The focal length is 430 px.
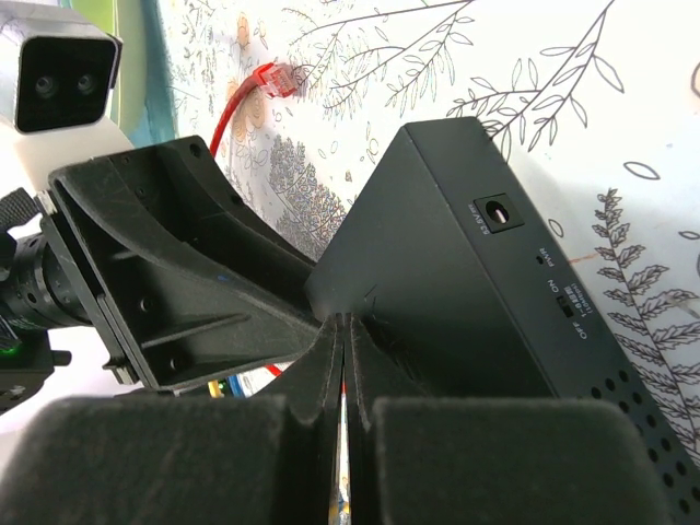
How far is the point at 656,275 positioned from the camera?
8.7cm

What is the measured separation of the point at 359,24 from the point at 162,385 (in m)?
0.164

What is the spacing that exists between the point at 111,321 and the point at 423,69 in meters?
0.156

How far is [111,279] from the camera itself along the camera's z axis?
17.1cm

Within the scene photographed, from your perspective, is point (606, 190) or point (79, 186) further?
point (79, 186)

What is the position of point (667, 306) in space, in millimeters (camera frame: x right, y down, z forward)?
(64, 8, 86)

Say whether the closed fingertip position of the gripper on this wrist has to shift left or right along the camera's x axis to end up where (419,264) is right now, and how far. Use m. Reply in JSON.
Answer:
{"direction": "right", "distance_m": 0.019}

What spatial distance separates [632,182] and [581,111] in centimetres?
1.9

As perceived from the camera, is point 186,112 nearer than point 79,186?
No

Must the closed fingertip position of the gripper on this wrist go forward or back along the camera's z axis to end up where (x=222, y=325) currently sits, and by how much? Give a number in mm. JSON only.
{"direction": "forward", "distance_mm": 27}

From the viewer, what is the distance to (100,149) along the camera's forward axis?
0.195 meters

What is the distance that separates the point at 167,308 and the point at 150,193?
5.5cm

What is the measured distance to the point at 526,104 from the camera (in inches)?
4.03

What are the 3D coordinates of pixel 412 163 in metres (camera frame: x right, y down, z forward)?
(0.015, -0.025, 0.104)

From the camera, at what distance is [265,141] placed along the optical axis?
0.252 meters

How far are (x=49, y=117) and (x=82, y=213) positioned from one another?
50 mm

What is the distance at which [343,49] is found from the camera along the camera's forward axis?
0.161 metres

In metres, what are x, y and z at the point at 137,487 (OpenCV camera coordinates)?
(-0.015, 0.015, 0.030)

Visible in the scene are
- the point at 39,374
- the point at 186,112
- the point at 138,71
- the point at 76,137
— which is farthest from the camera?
the point at 138,71

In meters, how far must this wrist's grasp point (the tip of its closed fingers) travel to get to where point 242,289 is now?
0.047

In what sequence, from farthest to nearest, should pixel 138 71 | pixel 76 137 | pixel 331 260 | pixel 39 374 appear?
pixel 138 71 > pixel 39 374 > pixel 76 137 > pixel 331 260

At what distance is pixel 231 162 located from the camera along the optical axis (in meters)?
0.321

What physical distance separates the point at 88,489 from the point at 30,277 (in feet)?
0.762

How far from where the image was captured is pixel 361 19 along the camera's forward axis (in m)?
0.148

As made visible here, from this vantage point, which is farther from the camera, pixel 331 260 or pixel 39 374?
pixel 39 374

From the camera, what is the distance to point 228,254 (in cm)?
20.7

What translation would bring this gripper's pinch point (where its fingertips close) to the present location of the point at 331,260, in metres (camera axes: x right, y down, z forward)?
(-0.005, -0.021, 0.007)
